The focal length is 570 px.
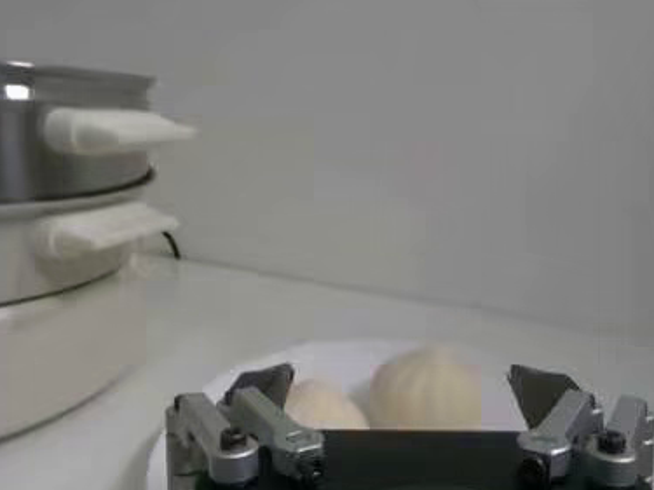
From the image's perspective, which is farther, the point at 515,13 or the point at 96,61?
the point at 96,61

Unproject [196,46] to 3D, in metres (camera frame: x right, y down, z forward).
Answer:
(-0.151, -0.232, 0.677)

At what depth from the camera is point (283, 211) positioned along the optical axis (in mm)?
680

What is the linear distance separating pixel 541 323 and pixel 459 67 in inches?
11.50

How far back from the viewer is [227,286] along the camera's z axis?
0.665 metres

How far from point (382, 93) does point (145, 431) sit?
0.411m

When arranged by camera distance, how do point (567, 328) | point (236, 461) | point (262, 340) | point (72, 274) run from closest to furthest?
point (236, 461) < point (72, 274) < point (262, 340) < point (567, 328)

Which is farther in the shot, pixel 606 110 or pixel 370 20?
pixel 370 20

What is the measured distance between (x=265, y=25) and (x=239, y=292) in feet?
0.989

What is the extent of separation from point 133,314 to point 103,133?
15.5 cm

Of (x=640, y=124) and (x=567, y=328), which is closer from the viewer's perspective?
(x=640, y=124)

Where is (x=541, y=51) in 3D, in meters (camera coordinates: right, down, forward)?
(0.216, -0.195, 0.556)

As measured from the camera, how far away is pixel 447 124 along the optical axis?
60.1cm

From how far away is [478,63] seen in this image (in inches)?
22.76

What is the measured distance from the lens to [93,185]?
13.94 inches

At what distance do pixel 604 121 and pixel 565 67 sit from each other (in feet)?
0.219

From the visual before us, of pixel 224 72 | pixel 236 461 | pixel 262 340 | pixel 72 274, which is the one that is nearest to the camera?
pixel 236 461

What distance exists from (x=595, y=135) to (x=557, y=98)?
0.054 metres

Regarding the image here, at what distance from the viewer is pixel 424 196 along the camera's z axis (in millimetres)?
624

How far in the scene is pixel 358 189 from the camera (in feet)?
2.119

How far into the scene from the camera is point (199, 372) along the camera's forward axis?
0.472 metres

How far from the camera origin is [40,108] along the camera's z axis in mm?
317

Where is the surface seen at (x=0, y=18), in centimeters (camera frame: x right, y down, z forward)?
(-40.8, -28.5, 74.8)
